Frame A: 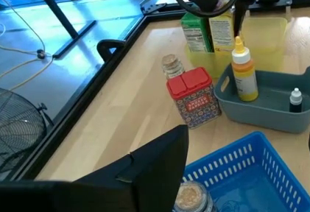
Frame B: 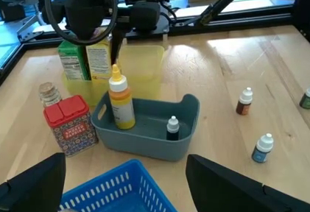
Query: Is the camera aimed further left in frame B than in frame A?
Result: no
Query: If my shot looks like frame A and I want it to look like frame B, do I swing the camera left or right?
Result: right
